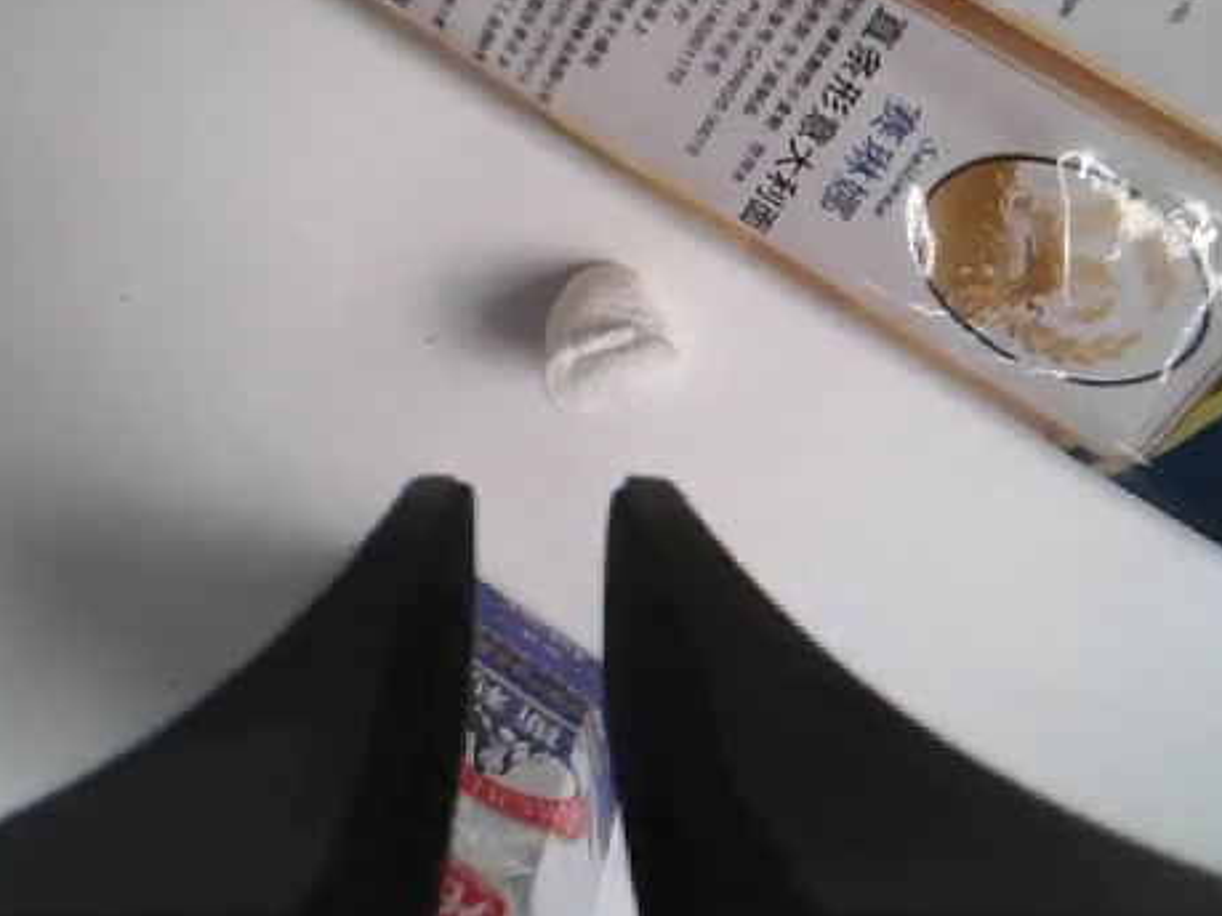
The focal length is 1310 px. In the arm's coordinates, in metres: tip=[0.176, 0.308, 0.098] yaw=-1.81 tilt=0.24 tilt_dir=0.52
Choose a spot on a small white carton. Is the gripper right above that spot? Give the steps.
Small white carton: pixel (531, 768)
Where the gripper would land: (618, 385)
Offset right in the picture ≈ -0.008 m
Offset up in the picture ≈ -0.050 m
Picture right, in the arm's axes = (cos(yaw), sin(yaw)) = (cos(-1.81), sin(-1.81)) = (-0.237, -0.972)
Picture up, in the arm's axes = (-sin(yaw), cos(yaw)) = (0.972, -0.237)
Move = offset right * picture right + offset up * picture up = -0.008 * (-0.237, -0.972) + (-0.050) * (0.972, -0.237) = (-0.047, 0.020) m
New position = tip + move = (0.176, 0.308) + (-0.047, 0.020) = (0.129, 0.328) m
Distance to move = sqrt((-0.047)^2 + 0.020^2) = 0.051 m
Lined up (within 0.02 m)? 0.051 >= 0.02, so no
